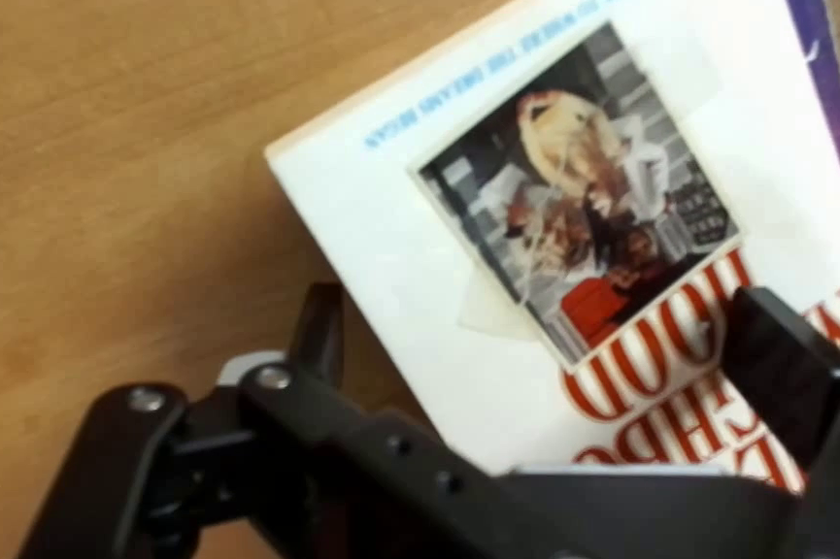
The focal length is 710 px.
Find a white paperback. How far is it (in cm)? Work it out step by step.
Position in the image: (579, 176)
Edge pixels: (413, 389), (830, 140)
Size in the image = √((830 − 413)² + (389 − 140)²) = 486 px
Physical size ≈ 10.2 cm
Distance from the camera = focal length × physical size / size in the image = 710 × 10.2 / 486 = 14.9 cm
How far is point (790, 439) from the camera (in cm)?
13.3
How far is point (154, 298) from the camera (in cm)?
18.4
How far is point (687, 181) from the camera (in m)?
0.147
